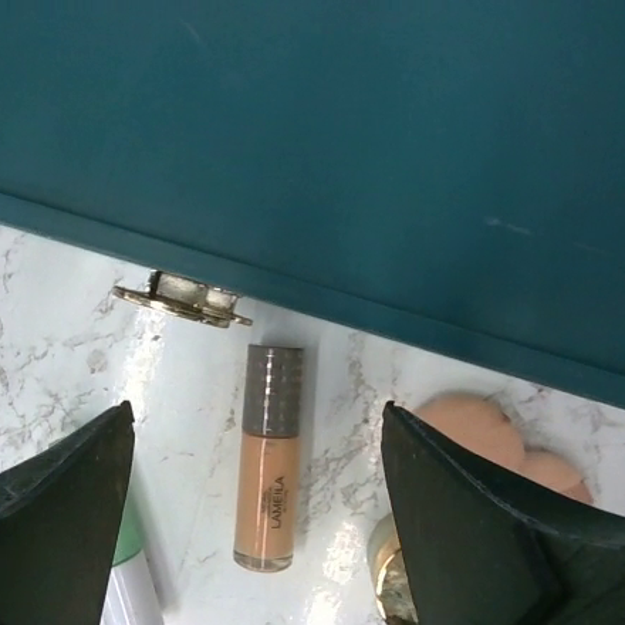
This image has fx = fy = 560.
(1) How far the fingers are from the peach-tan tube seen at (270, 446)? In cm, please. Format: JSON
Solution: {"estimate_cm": 13.7}
